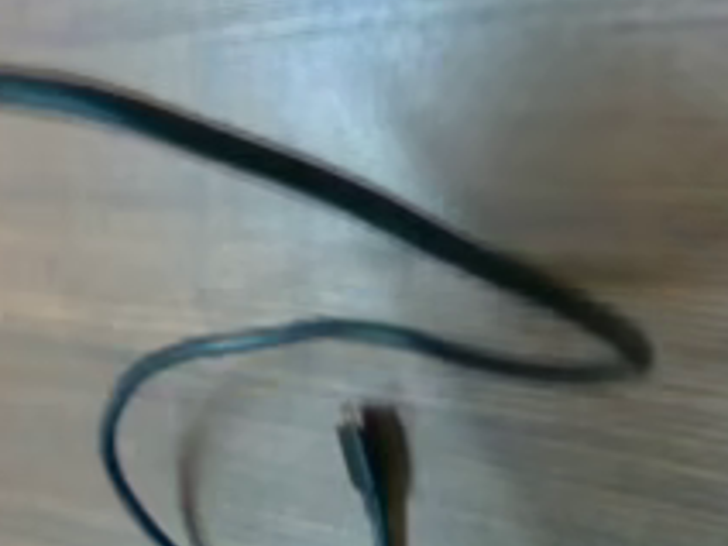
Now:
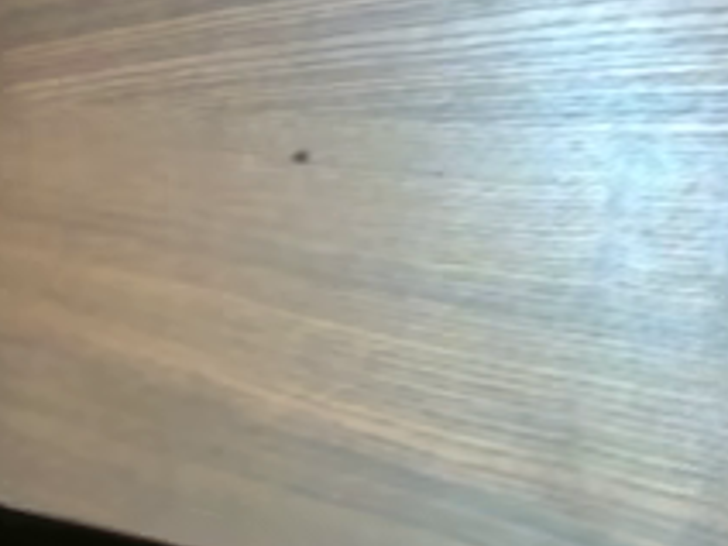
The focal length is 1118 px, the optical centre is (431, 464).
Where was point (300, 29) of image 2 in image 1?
out of view
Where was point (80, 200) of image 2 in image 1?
out of view
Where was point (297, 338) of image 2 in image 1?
out of view
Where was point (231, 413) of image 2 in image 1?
out of view
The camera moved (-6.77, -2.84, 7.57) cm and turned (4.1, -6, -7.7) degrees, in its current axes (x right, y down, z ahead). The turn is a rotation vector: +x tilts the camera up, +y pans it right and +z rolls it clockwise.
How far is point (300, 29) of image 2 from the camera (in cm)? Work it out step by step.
In image 1: out of view, so can't triangulate
Depth ≈ 35.7 cm
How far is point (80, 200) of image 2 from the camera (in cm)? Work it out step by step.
In image 1: out of view, so can't triangulate
Depth ≈ 44.8 cm
